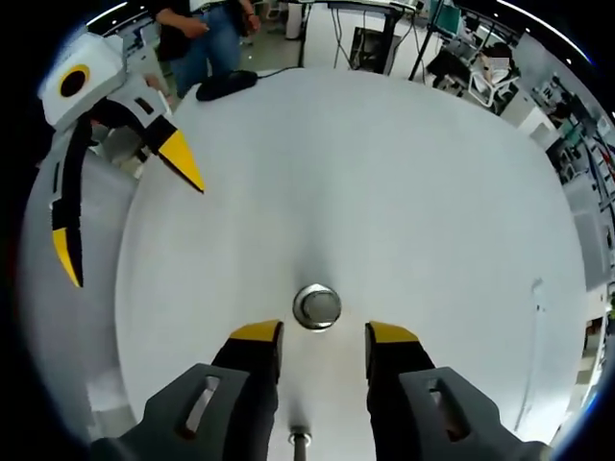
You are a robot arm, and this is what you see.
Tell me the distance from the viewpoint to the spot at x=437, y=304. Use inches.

6.4 inches

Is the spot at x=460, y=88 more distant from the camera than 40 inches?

Yes

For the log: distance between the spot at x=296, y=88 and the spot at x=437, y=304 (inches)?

13.9 inches

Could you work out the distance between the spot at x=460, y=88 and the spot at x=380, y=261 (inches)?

95.2 inches

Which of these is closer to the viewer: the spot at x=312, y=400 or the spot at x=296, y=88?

The spot at x=312, y=400

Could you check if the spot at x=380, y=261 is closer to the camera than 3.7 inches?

No

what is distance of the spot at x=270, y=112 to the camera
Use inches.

9.4 inches

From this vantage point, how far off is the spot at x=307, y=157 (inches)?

8.3 inches

